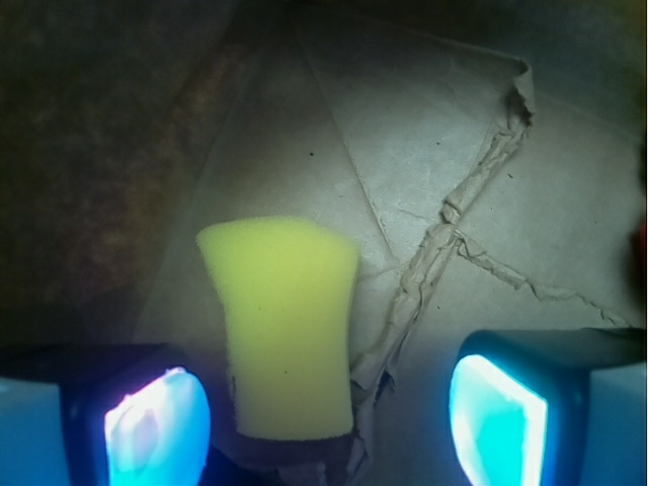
- Depth reading at the torn paper ridge at (446, 233)? I need it in centimetres. Number only.
= 10.5
- i need the depth for the spot at (517, 194)
I need it in centimetres. Number only.
= 10.4
- Range to the spot at (618, 126)? I need it in centimetres. Number only.
= 10.1
- depth from camera for the spot at (516, 119)
I need it in centimetres. Number only.
= 10.4
